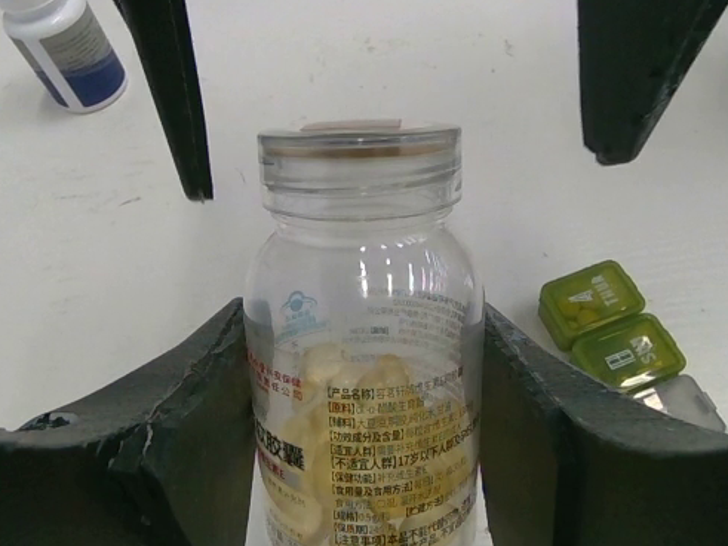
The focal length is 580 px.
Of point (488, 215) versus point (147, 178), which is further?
point (147, 178)

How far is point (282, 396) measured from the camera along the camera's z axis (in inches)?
4.36

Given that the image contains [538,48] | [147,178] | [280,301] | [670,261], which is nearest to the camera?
[280,301]

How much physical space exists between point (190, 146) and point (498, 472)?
83 millimetres

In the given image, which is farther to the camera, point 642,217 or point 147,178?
point 147,178

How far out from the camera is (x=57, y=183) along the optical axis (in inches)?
14.16

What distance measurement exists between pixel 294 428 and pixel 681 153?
0.305 metres

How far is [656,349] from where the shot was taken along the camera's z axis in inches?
9.66

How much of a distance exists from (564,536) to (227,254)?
10.66 inches

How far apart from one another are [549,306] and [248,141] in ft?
0.683

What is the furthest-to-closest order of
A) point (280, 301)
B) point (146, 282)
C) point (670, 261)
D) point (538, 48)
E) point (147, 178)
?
point (538, 48), point (147, 178), point (146, 282), point (670, 261), point (280, 301)

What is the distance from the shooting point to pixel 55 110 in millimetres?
393

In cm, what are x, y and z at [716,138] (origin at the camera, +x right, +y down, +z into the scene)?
(20.4, -7.8, 32.8)

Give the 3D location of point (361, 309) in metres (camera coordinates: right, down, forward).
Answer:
(0.000, 0.006, 0.104)

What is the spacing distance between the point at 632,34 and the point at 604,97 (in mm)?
15

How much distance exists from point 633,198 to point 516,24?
0.159 metres

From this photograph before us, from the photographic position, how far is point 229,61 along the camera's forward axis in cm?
40.1

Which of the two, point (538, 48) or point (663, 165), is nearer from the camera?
point (663, 165)

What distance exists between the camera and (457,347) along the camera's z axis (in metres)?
0.112

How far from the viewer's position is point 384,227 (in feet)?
0.335

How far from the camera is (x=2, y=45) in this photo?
0.437 metres

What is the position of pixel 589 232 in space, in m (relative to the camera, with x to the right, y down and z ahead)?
(0.119, -0.022, 0.305)

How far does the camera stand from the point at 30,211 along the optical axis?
35.0 cm
